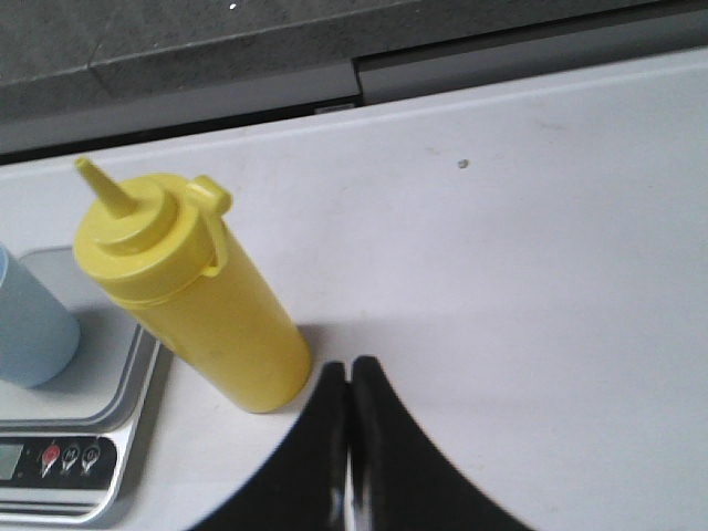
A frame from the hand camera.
For the bottle to get to the cup, it must be dragged across the image to the left.
As viewed by the camera, the scale at column 68, row 428 sits, relative to the gripper fingers, on the left.
the bottle is the destination; in depth from the camera, the scale at column 68, row 428 goes closer
Vertical direction of the cup from the scale at column 68, row 428 in the frame: up
the depth move for the bottle to reach the cup, relative to the camera, is farther
The scale at column 68, row 428 is the target; the vertical direction the bottle needs to travel in the image is down.
